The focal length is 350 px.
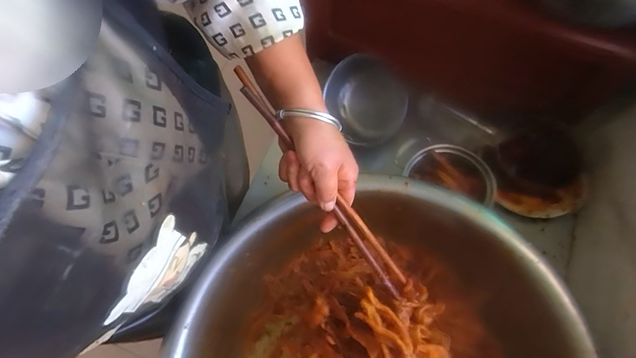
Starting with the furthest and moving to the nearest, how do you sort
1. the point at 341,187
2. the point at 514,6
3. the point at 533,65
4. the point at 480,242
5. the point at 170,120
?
the point at 533,65 > the point at 514,6 > the point at 480,242 > the point at 341,187 > the point at 170,120

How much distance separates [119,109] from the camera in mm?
189

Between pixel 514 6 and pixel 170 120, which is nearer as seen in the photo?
pixel 170 120

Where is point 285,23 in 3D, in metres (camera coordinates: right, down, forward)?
(-0.031, -0.152, 0.346)

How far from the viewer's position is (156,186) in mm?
223

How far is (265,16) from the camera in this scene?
0.336 metres

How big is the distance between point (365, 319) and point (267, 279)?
272 millimetres

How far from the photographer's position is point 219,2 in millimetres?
326

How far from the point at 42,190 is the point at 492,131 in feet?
2.153

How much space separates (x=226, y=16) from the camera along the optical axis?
33.3 cm

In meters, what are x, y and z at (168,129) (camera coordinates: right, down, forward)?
(-0.095, -0.032, 0.226)

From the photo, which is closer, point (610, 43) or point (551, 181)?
point (610, 43)

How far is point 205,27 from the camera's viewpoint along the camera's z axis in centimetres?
34.7

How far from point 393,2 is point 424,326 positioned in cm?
57.7

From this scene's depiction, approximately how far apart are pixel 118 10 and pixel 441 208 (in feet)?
1.521

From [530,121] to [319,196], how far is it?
54.0 centimetres

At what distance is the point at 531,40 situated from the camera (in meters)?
0.598

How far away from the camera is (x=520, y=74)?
0.659m

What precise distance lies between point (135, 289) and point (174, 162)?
8.8 cm

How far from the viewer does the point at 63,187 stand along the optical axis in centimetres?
15.4

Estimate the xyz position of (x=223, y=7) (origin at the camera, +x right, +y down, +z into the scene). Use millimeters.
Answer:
(-87, -158, 328)

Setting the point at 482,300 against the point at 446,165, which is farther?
the point at 446,165

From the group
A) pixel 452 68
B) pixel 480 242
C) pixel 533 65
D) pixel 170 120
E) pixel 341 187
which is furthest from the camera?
pixel 452 68
